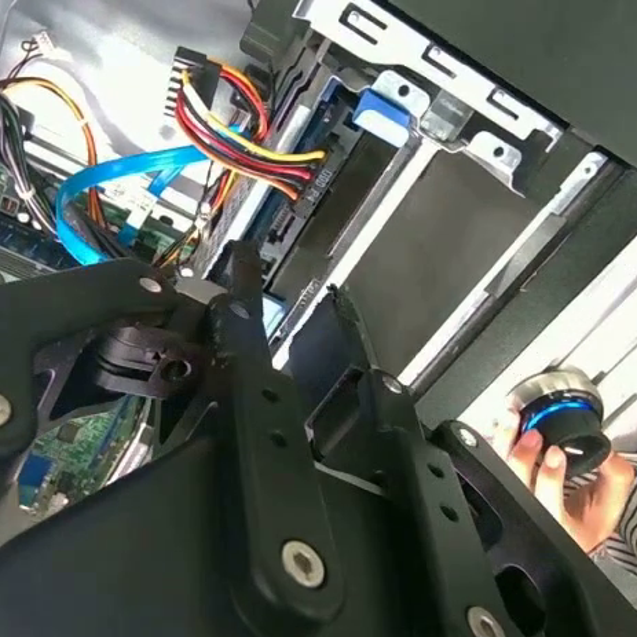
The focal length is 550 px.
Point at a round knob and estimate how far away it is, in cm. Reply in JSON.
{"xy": [560, 420], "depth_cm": 38.8}
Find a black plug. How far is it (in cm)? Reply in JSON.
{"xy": [321, 182], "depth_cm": 16.6}
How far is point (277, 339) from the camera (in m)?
0.211
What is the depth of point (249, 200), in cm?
18.6
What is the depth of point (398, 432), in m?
0.099
